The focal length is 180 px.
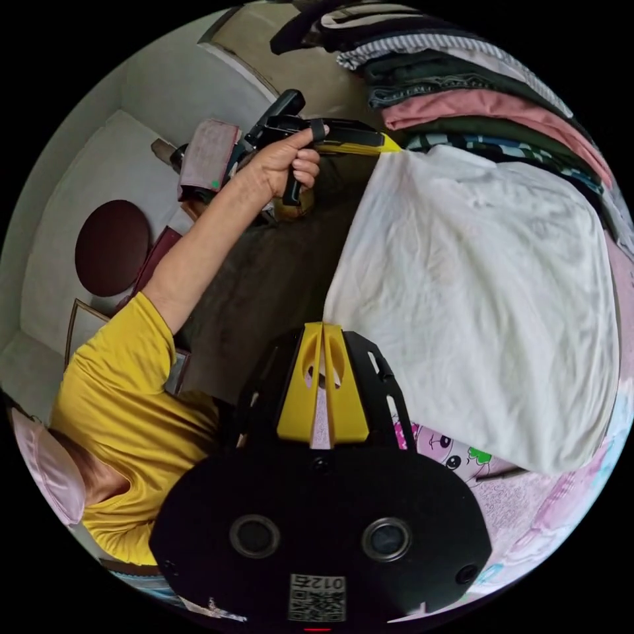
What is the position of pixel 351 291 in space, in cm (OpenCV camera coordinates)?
(3.4, -3.1, 17.8)

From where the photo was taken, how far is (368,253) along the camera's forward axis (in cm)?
17.7

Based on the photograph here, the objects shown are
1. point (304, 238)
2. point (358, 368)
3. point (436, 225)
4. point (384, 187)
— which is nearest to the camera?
point (358, 368)

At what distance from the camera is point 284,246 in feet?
6.788

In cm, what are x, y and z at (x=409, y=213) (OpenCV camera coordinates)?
(9.8, -11.6, 16.2)

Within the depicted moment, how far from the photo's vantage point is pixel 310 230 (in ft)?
6.394

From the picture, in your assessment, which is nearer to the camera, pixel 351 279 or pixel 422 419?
pixel 422 419

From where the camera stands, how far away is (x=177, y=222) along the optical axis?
2.326 m

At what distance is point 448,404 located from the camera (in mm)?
119

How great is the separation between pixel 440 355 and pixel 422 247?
0.320 ft

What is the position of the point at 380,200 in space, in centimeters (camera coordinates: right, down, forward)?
(7.8, -14.9, 18.9)

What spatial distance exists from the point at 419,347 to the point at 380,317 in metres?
0.043

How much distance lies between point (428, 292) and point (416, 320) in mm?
26

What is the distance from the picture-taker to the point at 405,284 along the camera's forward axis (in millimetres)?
151

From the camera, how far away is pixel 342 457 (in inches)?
1.81

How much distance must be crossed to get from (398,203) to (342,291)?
12.4 cm

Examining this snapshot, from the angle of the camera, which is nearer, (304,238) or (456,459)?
(456,459)

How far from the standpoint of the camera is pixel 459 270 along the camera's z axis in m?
0.127

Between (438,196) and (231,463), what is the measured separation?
0.256 m

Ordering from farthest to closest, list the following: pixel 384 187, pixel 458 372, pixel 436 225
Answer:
pixel 384 187 → pixel 436 225 → pixel 458 372

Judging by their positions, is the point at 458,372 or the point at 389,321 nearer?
the point at 458,372

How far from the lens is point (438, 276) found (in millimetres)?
137

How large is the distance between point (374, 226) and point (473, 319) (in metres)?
0.135
